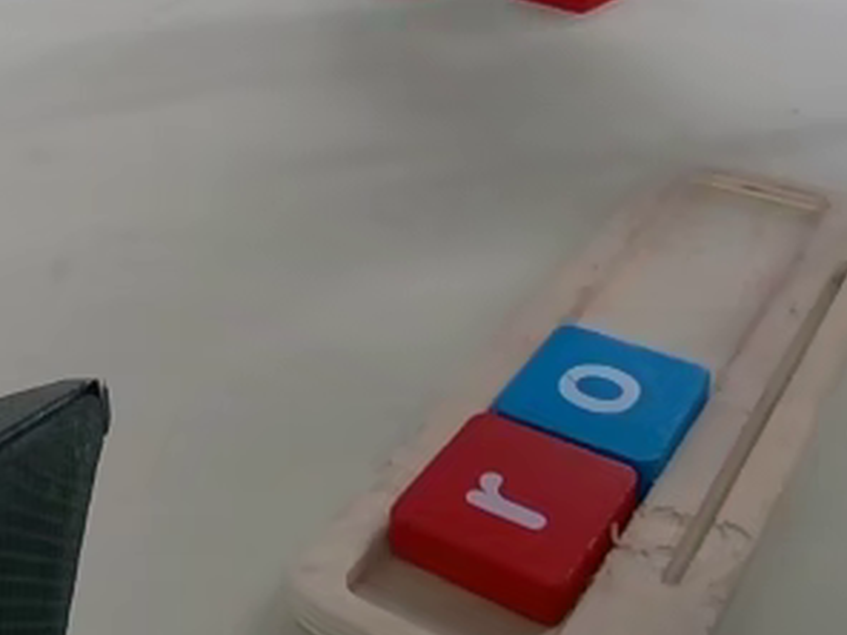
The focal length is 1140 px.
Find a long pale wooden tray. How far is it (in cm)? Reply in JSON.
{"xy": [733, 273], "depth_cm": 25.6}
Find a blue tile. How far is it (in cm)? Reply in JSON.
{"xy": [599, 393], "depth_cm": 20.6}
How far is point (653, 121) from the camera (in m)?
0.329
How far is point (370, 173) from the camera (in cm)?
30.3
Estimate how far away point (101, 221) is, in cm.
28.4
